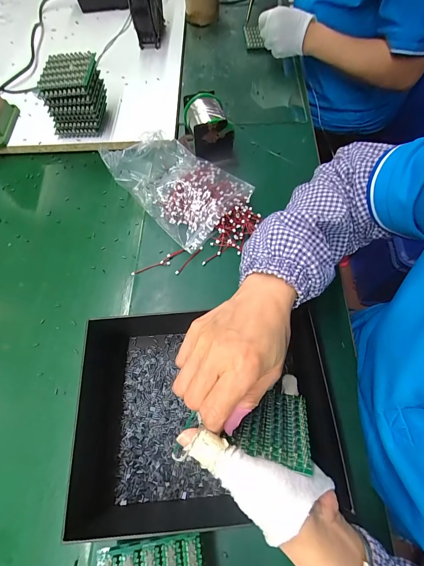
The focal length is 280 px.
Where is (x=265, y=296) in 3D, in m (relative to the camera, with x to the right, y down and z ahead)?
(0.046, 0.012, 0.242)

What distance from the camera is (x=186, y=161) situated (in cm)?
47.6

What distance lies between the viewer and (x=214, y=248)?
1.401 ft

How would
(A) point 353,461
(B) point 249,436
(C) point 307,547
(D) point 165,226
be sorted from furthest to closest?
(D) point 165,226 → (A) point 353,461 → (B) point 249,436 → (C) point 307,547

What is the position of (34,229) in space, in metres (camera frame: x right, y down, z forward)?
(-0.291, -0.088, 0.460)

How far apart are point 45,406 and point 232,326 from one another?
0.902 feet

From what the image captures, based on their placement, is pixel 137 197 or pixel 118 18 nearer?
pixel 137 197

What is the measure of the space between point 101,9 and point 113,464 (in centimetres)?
96.1

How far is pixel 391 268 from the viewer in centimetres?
92.2

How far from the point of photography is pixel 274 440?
0.222 metres

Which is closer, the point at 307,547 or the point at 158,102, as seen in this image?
the point at 307,547

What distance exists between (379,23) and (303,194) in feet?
1.439

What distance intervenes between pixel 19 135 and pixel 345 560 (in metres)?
0.726

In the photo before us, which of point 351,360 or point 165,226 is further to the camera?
point 165,226

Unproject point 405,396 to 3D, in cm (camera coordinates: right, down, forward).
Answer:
(15.1, 8.9, 22.0)

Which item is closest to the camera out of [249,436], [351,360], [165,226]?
[249,436]

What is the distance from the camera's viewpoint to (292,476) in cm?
19.2

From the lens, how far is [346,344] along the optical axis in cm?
35.8

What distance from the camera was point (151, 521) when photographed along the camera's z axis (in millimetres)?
262

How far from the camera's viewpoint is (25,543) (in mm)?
284

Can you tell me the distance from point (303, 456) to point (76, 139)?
0.586 metres

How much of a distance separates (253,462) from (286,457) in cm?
3.1

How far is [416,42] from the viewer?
1.517ft
